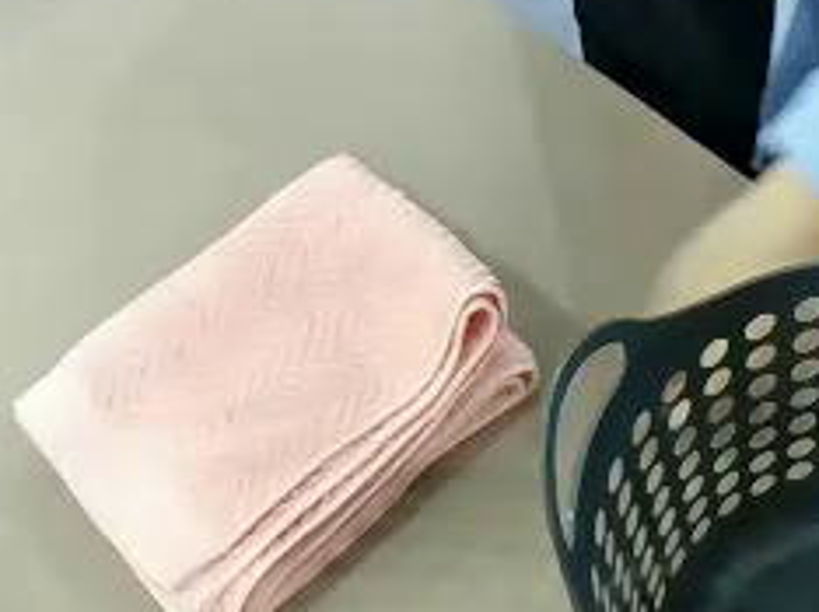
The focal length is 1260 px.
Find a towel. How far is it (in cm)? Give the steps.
Position in the image: (271, 393)
Opposite edges: (109, 537), (456, 239)
Size in the image = sqrt((456 - 109)**2 + (537 - 239)**2) = 457 px
Actual size ~ 24.2 cm
Distance from the camera = focal length * actual size / size in the image = 1260 * 24.2 / 457 = 66.7 cm
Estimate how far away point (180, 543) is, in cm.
63.5
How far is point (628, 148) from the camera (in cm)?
77.6
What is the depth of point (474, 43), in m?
0.839
